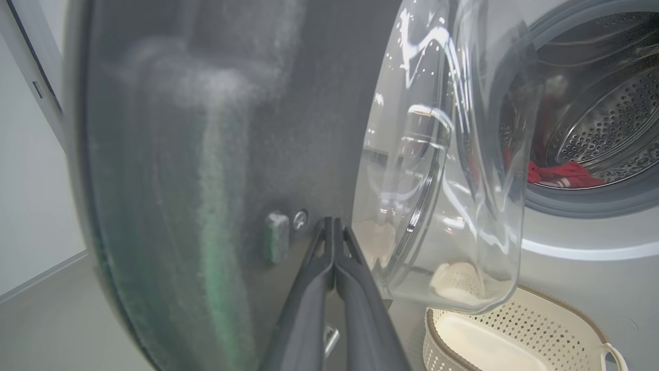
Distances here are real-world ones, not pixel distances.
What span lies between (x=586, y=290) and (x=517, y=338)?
6.16 inches

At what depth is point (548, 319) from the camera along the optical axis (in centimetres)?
43.9

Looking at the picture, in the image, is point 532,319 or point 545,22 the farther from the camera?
point 532,319

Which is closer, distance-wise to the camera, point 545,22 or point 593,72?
point 545,22

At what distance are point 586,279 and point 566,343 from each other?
4.95 inches

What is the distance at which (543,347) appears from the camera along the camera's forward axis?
452 mm

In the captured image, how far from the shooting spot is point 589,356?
0.383 metres

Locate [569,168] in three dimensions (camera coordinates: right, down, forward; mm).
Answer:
(427, -25, 433)

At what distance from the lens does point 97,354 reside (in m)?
0.460

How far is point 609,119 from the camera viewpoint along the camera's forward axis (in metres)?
0.483

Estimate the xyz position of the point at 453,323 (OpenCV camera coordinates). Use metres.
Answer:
(0.257, 0.293, 0.516)

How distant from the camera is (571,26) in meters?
0.293

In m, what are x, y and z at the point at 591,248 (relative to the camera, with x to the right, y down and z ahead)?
(0.425, 0.106, 0.389)

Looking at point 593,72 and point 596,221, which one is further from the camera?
point 593,72

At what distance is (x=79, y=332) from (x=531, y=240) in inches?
35.56

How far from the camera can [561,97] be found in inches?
21.87

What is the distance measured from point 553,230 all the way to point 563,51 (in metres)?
0.378

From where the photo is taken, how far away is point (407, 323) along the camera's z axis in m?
0.526

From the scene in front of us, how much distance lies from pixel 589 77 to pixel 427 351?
644 millimetres

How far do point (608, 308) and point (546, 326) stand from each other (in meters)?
0.104

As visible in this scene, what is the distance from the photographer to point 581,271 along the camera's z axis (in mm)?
402
